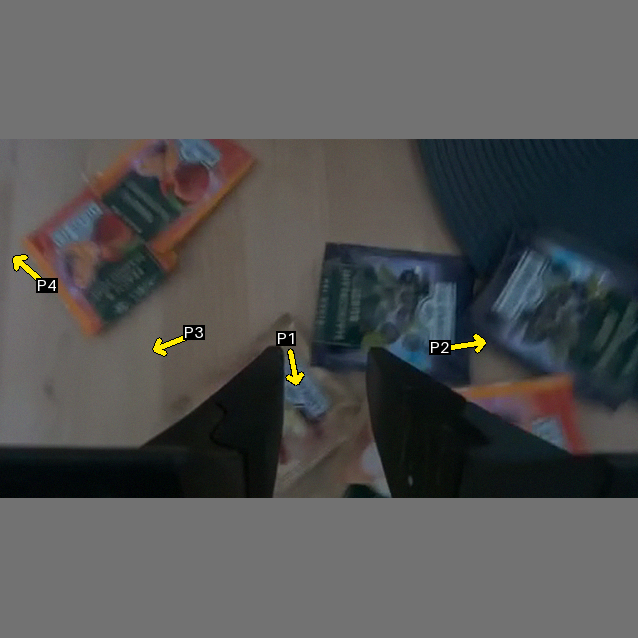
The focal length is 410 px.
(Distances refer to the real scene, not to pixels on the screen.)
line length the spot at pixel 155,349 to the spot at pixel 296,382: 3.0 in
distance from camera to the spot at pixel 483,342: 8.0 in
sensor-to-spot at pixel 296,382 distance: 7.9 in
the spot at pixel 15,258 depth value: 8.8 in
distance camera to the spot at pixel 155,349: 8.3 in
